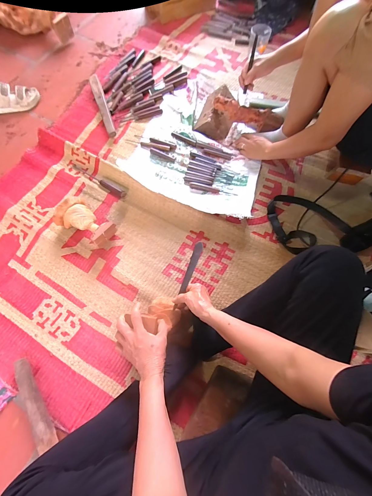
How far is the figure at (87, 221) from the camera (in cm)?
74.6
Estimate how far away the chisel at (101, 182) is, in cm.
83.6
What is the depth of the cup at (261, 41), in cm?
101.1
